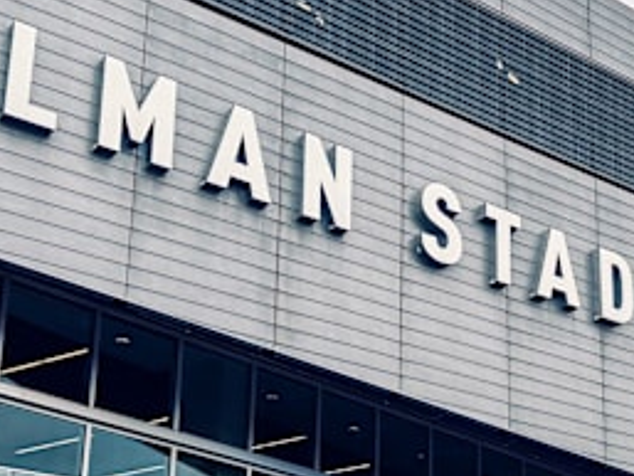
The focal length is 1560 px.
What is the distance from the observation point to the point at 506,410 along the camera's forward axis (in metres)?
29.0

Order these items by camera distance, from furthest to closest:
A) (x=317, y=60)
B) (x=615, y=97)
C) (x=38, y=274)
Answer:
(x=615, y=97) > (x=317, y=60) > (x=38, y=274)

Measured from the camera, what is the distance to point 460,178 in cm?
2970

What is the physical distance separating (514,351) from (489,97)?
17.2 ft

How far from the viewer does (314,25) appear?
2827cm

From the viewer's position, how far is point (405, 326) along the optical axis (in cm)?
2786

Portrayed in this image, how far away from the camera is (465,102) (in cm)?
3046

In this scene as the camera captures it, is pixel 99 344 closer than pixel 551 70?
Yes

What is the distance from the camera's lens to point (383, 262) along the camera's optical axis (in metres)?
27.9

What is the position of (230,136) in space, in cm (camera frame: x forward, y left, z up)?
(2626, 140, 167)

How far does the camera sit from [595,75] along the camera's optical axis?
33.5 metres

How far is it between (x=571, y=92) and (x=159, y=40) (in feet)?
34.3

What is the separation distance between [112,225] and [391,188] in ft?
19.6

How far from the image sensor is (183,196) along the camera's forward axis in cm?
2558

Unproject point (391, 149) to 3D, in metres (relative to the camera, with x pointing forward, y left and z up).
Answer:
(28.75, -1.36, 1.63)

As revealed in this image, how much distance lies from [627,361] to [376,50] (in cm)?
833

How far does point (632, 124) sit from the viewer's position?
33928 millimetres

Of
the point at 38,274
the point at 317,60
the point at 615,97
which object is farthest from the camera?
the point at 615,97

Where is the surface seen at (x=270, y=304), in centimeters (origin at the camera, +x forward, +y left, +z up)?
(2614, 76, -110)

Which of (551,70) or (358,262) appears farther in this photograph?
(551,70)

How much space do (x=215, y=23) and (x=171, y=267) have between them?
4.47m

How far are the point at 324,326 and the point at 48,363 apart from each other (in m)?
4.62
